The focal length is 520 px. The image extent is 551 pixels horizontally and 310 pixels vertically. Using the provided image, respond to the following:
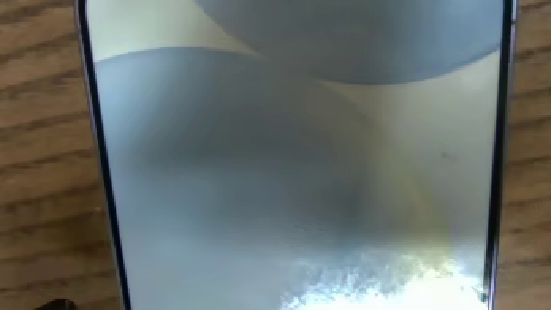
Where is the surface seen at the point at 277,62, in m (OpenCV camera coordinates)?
(0.001, -0.016, 0.092)

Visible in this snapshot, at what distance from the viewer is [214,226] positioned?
0.103 metres

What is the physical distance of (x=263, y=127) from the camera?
0.096m

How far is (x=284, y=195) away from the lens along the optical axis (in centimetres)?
9.9

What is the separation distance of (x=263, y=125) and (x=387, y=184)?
0.026 metres

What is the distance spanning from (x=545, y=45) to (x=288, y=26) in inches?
1.92

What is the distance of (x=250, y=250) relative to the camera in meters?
0.103

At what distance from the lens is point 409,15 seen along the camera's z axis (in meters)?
0.086

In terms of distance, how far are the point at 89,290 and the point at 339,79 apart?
0.239ft

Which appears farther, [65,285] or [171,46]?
[65,285]

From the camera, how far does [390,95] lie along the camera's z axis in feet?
0.299

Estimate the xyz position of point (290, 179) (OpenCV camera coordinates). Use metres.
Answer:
(0.003, 0.005, 0.098)

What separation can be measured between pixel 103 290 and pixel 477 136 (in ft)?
0.282

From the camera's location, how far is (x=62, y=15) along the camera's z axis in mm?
101

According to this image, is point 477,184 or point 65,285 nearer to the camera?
point 477,184

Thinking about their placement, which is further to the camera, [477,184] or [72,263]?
[72,263]

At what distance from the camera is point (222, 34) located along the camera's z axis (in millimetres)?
92

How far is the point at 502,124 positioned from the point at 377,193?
2.7 cm

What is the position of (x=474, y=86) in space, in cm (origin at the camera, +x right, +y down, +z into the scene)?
(3.6, -1.2, 8.9)

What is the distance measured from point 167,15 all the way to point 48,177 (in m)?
0.044

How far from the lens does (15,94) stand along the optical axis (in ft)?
0.349
